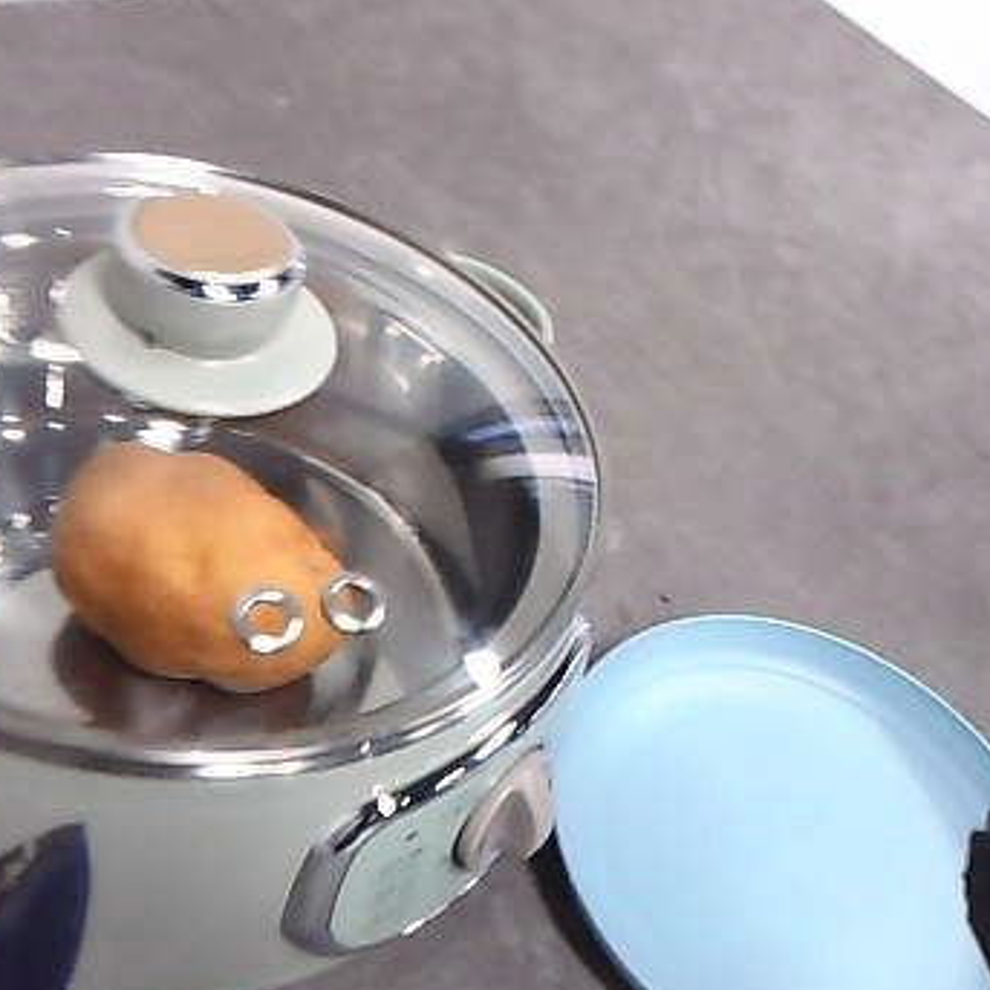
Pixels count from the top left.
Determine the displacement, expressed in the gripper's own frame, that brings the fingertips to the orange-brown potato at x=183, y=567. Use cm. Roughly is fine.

left by 10 centimeters, down by 5 centimeters, forward by 24 centimeters

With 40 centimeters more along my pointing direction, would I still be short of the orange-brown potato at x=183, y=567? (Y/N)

N

